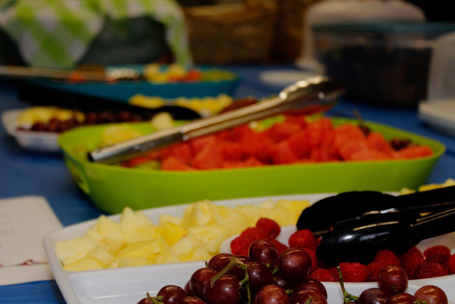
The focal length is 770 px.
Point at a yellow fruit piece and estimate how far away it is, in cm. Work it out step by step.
Location: (143, 249)
Edge pixels: (117, 254), (168, 245)
Span in pixels = sqrt((168 - 117)**2 + (254 - 245)**2) = 52 px
Actual span ~ 3.6 cm
Depth = focal length * actual span / span in pixels = 770 * 3.6 / 52 = 53.3 cm
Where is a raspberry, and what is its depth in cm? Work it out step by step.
Location: (411, 260)
Edge pixels: (406, 274), (416, 247)
Span in pixels = sqrt((416 - 406)**2 + (274 - 247)**2) = 29 px
Actual span ~ 2.0 cm
Depth = focal length * actual span / span in pixels = 770 * 2.0 / 29 = 53.1 cm
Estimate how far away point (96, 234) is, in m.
0.560
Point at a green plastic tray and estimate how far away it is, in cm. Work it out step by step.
Location: (236, 181)
Edge pixels: (75, 178), (430, 170)
Span in pixels = sqrt((430 - 75)**2 + (178 - 170)**2) = 355 px
Actual span ~ 30.7 cm
Depth = focal length * actual span / span in pixels = 770 * 30.7 / 355 = 66.6 cm
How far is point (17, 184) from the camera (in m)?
0.789
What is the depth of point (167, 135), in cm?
70.6
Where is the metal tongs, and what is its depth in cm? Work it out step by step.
Location: (229, 120)
Edge pixels: (89, 160), (342, 85)
Span in pixels = sqrt((342 - 89)**2 + (160 - 85)**2) = 264 px
Actual span ~ 25.8 cm
Depth = focal length * actual span / span in pixels = 770 * 25.8 / 264 = 75.2 cm
